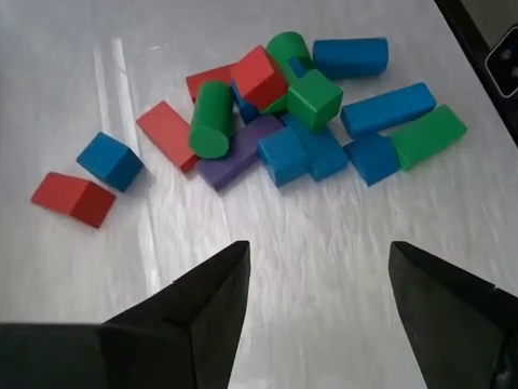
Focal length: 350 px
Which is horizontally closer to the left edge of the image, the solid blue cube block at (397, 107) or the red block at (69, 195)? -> the red block
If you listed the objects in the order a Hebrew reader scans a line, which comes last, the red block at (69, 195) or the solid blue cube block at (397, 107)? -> the red block
